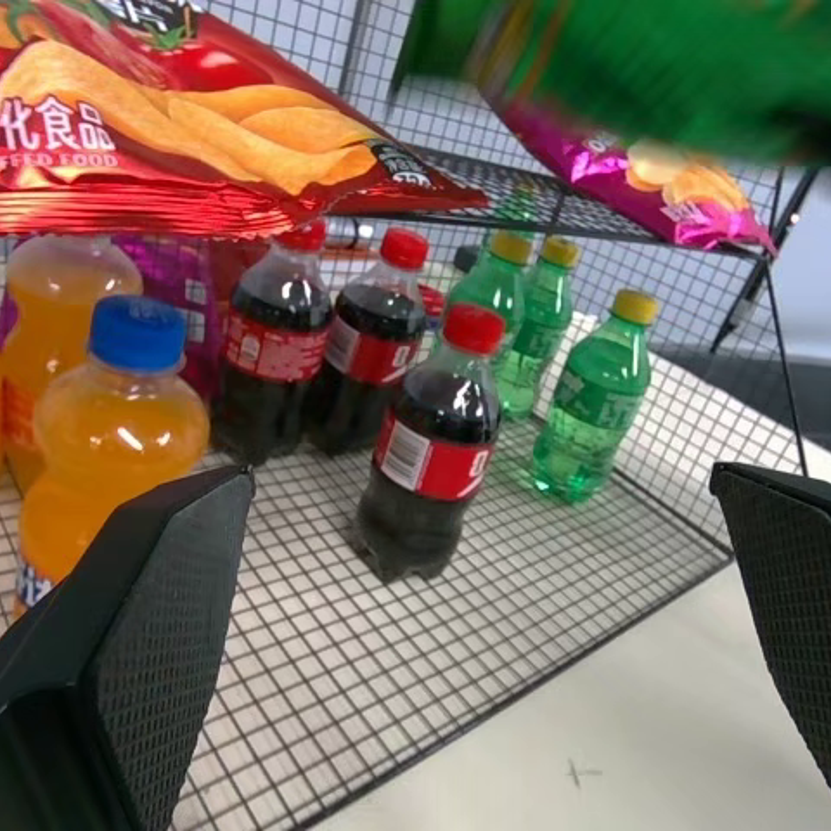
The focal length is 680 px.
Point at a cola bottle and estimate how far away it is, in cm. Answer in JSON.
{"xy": [378, 328], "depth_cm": 40.6}
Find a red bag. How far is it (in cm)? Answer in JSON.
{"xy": [70, 116], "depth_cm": 13.9}
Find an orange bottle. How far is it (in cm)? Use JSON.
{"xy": [59, 276], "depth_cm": 29.5}
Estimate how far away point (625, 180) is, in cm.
38.0
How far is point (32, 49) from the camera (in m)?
0.14
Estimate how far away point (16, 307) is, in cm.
30.4
